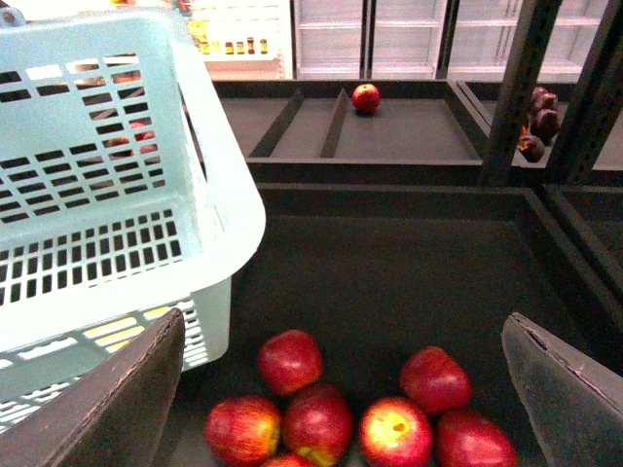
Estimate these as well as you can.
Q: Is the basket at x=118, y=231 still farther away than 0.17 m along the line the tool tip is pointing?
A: Yes.
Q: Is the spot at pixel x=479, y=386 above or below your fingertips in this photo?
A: Below.
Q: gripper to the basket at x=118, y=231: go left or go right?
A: left
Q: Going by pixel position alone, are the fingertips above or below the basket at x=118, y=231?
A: Below.
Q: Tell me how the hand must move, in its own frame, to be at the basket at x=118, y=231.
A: 0.212 m to the left; 0.126 m down; 0.278 m forward.
